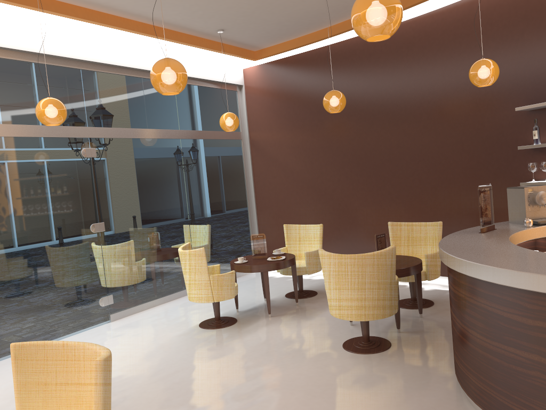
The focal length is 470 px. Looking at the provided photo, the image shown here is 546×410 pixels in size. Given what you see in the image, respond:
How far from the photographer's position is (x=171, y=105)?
7482 millimetres

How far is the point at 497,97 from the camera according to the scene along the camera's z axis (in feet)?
19.3

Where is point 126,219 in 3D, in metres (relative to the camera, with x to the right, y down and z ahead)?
(-2.08, 0.21, 6.70)

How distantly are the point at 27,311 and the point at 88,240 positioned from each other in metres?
1.13

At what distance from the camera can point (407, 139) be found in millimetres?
6970

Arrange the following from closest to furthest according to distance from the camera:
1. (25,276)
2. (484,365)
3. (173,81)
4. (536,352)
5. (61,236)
(536,352), (484,365), (173,81), (25,276), (61,236)

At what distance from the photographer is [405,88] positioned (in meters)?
6.90

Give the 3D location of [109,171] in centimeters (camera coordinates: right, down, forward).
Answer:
(-225, -47, 651)

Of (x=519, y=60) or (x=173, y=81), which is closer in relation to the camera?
(x=173, y=81)

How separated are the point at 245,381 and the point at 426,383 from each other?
59.4 inches

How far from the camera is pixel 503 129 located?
19.3ft

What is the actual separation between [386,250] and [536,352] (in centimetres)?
176

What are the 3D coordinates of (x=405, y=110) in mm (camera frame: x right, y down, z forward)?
(1944, -1388, 6936)

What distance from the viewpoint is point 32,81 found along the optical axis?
570 centimetres

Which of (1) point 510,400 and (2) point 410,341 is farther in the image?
(2) point 410,341

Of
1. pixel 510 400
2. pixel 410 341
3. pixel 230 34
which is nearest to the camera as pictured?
pixel 510 400

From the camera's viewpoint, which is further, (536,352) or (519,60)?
(519,60)

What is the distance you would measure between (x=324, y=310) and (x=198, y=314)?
5.59ft

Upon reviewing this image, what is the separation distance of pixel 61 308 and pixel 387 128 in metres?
5.17

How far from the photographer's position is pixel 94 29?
20.2 feet

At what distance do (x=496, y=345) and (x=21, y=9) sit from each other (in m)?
5.71

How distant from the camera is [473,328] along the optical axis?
124 inches

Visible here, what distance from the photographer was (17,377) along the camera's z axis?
244cm
